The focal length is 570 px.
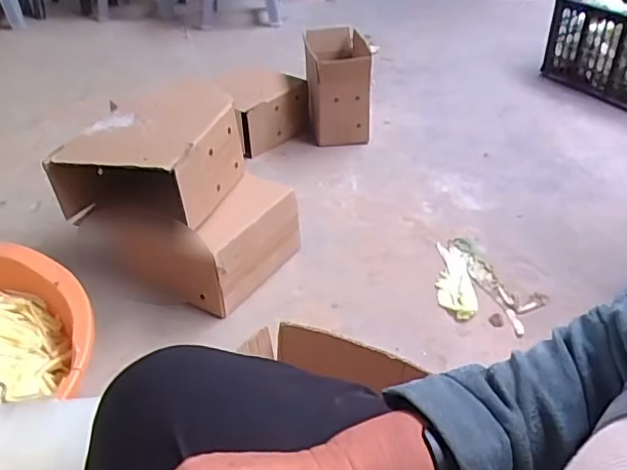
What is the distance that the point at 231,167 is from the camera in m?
1.126

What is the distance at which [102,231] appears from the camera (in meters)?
1.044

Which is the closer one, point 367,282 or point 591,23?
point 367,282

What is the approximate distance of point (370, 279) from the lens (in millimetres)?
1186

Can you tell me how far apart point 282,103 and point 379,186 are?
0.360m

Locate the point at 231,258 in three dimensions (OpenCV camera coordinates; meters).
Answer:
(-0.148, 0.042, 1.028)

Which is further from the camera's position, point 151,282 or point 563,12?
point 563,12

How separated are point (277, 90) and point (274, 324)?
805mm

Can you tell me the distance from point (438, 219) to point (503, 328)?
1.237 feet

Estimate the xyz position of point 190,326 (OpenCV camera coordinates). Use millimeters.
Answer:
(-223, 166, 1031)

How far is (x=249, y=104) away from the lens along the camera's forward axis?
5.240 ft

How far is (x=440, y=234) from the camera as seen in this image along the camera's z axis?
1.296 m

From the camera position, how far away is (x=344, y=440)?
302mm

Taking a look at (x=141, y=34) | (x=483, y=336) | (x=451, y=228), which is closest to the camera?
(x=483, y=336)

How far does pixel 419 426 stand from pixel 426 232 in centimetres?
103.6

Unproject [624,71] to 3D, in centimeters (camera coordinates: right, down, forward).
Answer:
(108.1, -56.9, 198.3)

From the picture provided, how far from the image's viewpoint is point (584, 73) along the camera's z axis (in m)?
2.087

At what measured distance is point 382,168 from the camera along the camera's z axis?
1566 millimetres

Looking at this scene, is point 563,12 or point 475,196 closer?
point 475,196

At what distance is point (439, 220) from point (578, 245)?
0.998ft

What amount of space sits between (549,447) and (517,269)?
0.937 m

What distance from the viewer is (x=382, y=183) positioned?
149.8 cm

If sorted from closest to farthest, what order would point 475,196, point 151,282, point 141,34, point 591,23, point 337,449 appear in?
point 337,449, point 151,282, point 475,196, point 591,23, point 141,34
